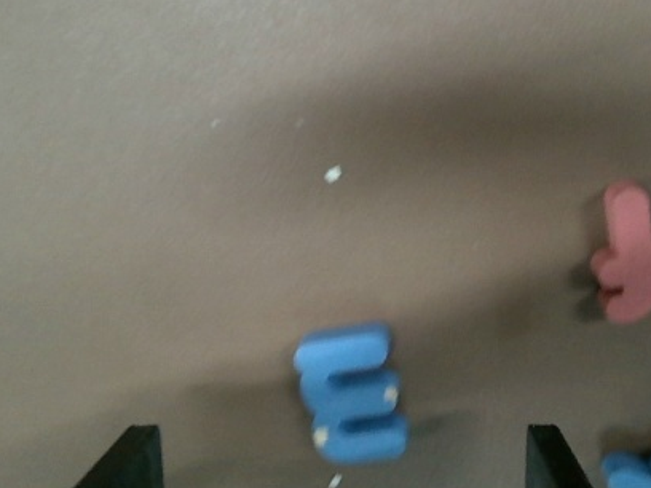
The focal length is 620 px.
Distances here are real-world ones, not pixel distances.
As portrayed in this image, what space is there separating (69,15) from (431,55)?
0.088 metres

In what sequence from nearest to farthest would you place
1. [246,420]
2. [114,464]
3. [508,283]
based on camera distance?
[114,464]
[508,283]
[246,420]

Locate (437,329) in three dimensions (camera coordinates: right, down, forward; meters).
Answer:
(0.030, 0.023, 0.166)

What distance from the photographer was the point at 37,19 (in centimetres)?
15.4

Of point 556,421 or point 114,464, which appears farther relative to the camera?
point 556,421

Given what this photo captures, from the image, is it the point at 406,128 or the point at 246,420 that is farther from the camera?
the point at 246,420

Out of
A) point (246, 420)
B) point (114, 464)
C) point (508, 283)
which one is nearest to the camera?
point (114, 464)

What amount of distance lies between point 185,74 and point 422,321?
3.44 inches

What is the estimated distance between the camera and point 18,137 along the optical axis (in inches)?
6.44

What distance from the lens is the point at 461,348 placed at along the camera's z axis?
167mm

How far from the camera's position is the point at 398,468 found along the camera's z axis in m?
0.181

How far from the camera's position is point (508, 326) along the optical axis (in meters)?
0.163

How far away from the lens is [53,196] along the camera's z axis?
16.7 centimetres

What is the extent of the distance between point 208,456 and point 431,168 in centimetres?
10.6

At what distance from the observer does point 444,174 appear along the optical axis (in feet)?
0.500

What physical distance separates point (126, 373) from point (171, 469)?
33mm

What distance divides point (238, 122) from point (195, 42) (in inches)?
0.85

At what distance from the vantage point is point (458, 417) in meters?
0.173

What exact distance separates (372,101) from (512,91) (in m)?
0.034

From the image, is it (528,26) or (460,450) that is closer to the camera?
(528,26)

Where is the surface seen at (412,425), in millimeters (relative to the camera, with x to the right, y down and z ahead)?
(25, 51, 176)

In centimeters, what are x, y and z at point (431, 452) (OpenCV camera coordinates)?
(3.1, 5.9, 17.8)

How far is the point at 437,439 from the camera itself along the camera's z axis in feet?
0.578
